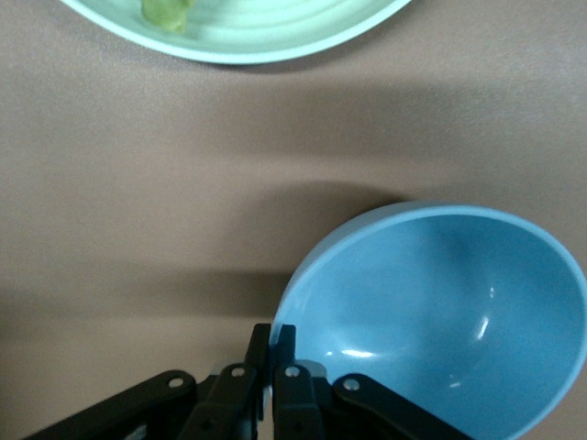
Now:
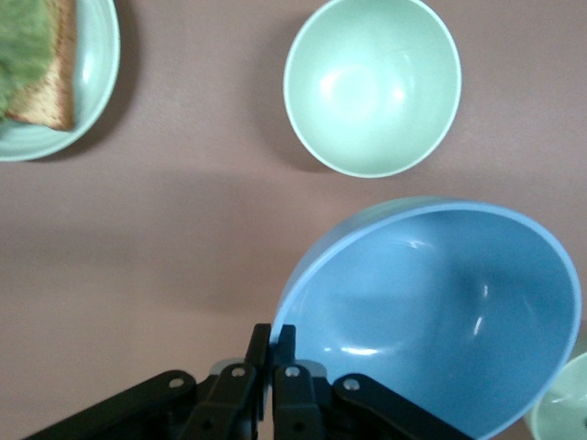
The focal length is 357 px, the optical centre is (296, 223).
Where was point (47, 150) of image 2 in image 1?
[345, 33]
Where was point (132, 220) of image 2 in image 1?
[442, 181]
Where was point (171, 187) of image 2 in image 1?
[526, 112]
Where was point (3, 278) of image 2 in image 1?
[205, 293]
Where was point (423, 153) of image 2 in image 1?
out of view
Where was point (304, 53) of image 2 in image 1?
out of view
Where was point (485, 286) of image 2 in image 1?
moved
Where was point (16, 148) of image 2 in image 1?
[257, 40]
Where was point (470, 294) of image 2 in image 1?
moved
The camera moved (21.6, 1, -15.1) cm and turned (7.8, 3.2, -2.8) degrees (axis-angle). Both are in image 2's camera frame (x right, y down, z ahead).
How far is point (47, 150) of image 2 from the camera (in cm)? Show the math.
Match in image 1: (345, 33)
Lens distortion: small
Without the rotation = (345, 33) rotated by (-7.8, -3.2, 2.8) degrees = (330, 94)
Shift in x = 330 - 47 = 283 px
Pixels from centre = 330 - 296 = 34 px
Depth = (focal length × move right - pixels from centre × move ahead) / shift = (357 × 21.6 - 34 × (-15.1)) / 283 = (7711.2 - (-513.4)) / 283 = 8224.6 / 283 = 29.1 cm
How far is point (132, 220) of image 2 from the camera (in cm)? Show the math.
Match in image 1: (442, 181)
Lens distortion: small
Without the rotation = (442, 181) rotated by (-7.8, -3.2, 2.8) degrees = (419, 237)
Shift in x = 419 - 132 = 287 px
Pixels from centre = 419 - 296 = 123 px
Depth = (focal length × move right - pixels from centre × move ahead) / shift = (357 × 21.6 - 123 × (-15.1)) / 287 = (7711.2 - (-1857.3)) / 287 = 9568.5 / 287 = 33.3 cm
